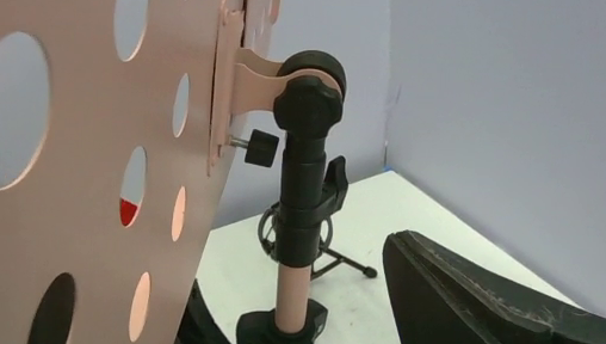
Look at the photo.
Input: Which is closest to the camera between pixel (475,92) and pixel (381,87)?
[A] pixel (381,87)
[B] pixel (475,92)
Output: [B] pixel (475,92)
Input: Which is nearer in depth, pixel (437,283) or pixel (518,307)?
[A] pixel (518,307)
[B] pixel (437,283)
Output: [A] pixel (518,307)
Input: camera to pixel (432,56) distance pls
[A] 0.904 metres
[B] 1.817 metres
Output: [A] 0.904 metres
